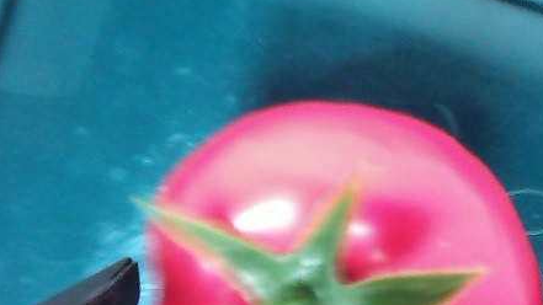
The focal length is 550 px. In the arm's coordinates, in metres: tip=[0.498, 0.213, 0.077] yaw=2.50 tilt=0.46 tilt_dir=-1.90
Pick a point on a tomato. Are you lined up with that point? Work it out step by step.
Tomato: at (347, 266)
Going straight down, the gripper lands at: (346, 275)
Gap right in the picture: about 0.004 m
Gap up in the picture: about 0.007 m
Picture right, in the arm's axes = (cos(yaw), sin(yaw)) = (cos(2.50), sin(2.50)) = (-0.801, 0.598)
Picture up, in the arm's axes = (-sin(yaw), cos(yaw)) = (-0.598, -0.801)
Move = gap right * picture right + gap up * picture up = 0.004 * (-0.801, 0.598) + 0.007 * (-0.598, -0.801) = (-0.007, -0.003) m
Goal = tip + move = (0.498, 0.213) + (-0.007, -0.003) = (0.491, 0.210) m
Distance to move = sqrt((-0.007)^2 + (-0.003)^2) = 0.008 m
Lined up (within 0.02 m)? 0.008 < 0.02, so yes
